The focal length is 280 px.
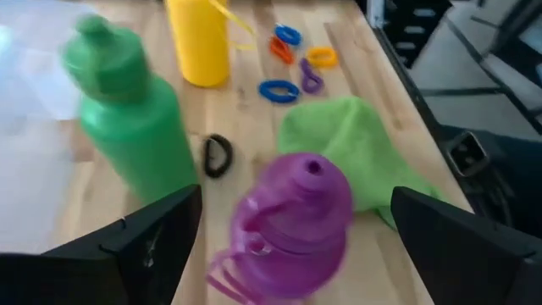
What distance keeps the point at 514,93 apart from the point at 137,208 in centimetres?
238.1

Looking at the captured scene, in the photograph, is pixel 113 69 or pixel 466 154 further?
pixel 466 154

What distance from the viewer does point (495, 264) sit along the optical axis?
6.3cm

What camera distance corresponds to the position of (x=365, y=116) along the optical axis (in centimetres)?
27.2

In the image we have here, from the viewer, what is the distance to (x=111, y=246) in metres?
0.061

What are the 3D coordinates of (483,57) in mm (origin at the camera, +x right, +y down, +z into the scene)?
(1567, -729, 2020)

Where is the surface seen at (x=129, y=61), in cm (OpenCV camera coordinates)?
(-8.7, -5.7, 16.5)

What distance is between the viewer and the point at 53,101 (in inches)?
14.37

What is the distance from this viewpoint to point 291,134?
0.352 meters

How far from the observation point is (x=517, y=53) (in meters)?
1.866

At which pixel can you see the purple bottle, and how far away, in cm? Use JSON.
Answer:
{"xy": [295, 224], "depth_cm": 11.8}

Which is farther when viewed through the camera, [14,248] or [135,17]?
[135,17]

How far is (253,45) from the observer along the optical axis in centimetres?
46.9

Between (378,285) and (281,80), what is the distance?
0.296m

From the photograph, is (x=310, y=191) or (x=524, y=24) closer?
(x=310, y=191)

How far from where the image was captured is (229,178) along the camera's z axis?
0.325 m

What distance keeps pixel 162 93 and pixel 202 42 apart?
0.554 feet

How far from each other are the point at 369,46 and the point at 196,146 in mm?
365
